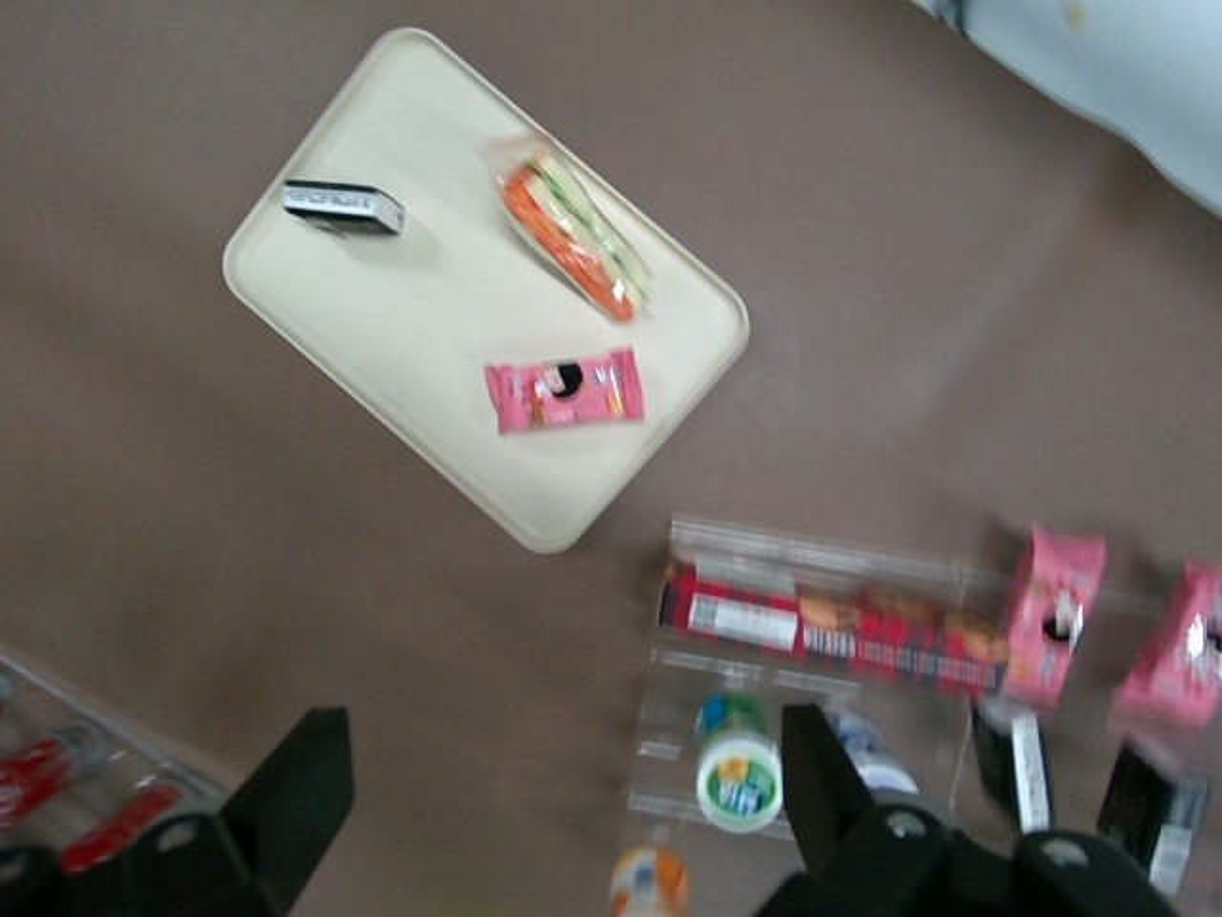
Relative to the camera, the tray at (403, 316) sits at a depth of 0.61 meters.
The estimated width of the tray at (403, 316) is 0.27 meters.
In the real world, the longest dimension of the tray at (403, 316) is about 0.39 meters.
